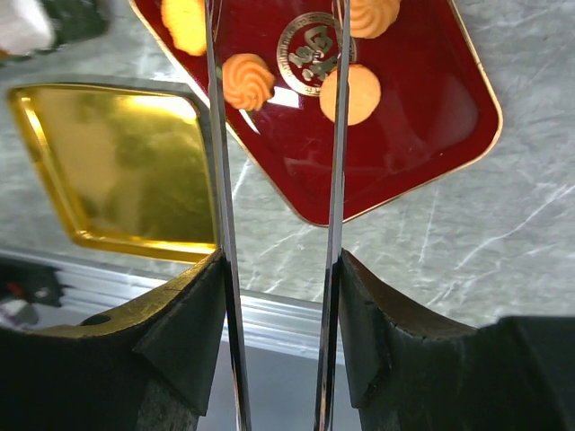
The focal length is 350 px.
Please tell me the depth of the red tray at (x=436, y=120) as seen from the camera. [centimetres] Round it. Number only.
26
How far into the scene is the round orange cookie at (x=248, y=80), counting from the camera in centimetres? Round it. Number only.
25
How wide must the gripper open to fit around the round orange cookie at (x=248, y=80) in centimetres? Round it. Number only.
4
